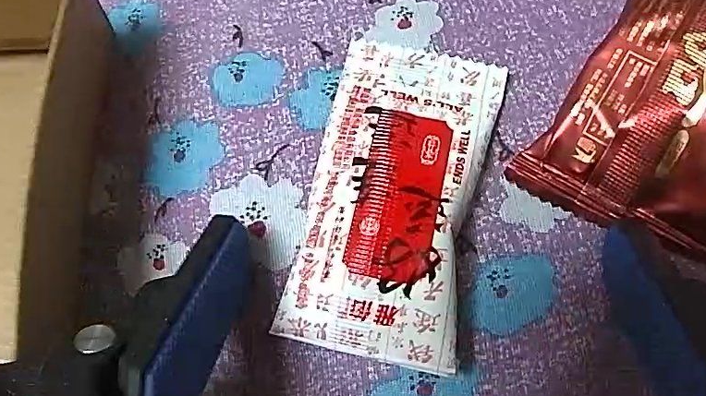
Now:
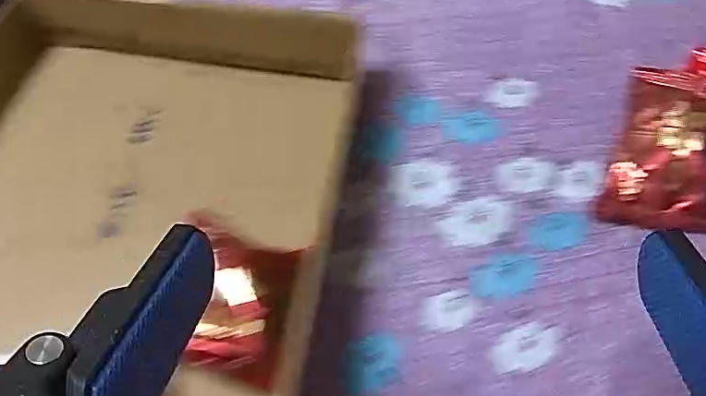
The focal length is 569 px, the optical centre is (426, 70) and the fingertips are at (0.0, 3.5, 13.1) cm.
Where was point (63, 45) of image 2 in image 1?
out of view
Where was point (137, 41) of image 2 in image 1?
out of view
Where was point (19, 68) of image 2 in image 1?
out of view
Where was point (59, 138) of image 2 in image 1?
out of view
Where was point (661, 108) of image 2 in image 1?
[677, 20]
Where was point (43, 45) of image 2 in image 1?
out of view
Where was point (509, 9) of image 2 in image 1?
out of view
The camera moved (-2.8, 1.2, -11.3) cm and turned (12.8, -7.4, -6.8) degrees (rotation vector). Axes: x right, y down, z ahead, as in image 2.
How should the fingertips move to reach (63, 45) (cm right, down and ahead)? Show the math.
In image 1: out of view, so can't triangulate
Estimated depth ≈ 27.7 cm
Right of the camera ≈ -20.7 cm
Down from the camera ≈ -1.4 cm
From the fingertips = (right, down, depth) − fingertips = (-20.7, -1.4, 27.7) − (0.0, 3.5, 13.1) = (-20.7, -4.9, 14.6) cm
Between the fingers? no
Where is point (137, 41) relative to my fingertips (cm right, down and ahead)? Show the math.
In image 1: out of view, so can't triangulate
Estimated depth ≈ 26.7 cm
Right of the camera ≈ -14.9 cm
Down from the camera ≈ -1.5 cm
From the fingertips = (right, down, depth) − fingertips = (-14.9, -1.5, 26.7) − (0.0, 3.5, 13.1) = (-14.9, -5.0, 13.6) cm
Between the fingers? no
